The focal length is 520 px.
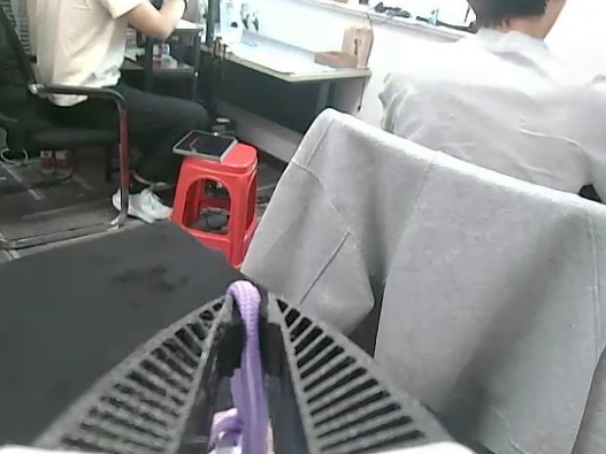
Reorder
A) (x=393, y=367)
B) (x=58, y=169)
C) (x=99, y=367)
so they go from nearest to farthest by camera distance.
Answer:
(x=99, y=367)
(x=393, y=367)
(x=58, y=169)

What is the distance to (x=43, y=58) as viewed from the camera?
1.854 metres

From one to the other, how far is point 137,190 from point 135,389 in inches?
93.16

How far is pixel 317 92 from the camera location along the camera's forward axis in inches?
106.07

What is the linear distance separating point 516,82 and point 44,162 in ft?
7.790

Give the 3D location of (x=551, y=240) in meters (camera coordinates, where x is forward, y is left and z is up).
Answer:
(0.644, -0.301, -0.016)

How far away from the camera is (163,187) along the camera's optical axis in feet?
7.808

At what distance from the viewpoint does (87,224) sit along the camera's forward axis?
2.173 meters

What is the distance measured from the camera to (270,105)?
286.8 centimetres

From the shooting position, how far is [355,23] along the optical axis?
2721 mm

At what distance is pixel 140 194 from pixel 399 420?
2.338 metres

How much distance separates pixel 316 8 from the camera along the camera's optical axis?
2878 mm

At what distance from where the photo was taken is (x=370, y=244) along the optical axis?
0.801 m

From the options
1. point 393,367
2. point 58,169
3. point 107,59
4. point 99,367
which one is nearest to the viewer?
point 99,367

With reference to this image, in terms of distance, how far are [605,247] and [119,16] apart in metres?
1.746

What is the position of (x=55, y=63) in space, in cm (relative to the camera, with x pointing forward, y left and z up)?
(184.0, 89.6, 59.2)

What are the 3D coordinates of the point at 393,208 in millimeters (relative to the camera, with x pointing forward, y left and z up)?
(748, -130, 26)

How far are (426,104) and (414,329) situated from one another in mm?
411

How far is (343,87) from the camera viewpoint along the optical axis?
2.856 metres

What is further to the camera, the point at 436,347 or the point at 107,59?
the point at 107,59

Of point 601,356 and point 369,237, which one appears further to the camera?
point 369,237

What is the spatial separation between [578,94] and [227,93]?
2.362m

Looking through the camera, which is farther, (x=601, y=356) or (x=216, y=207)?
(x=216, y=207)
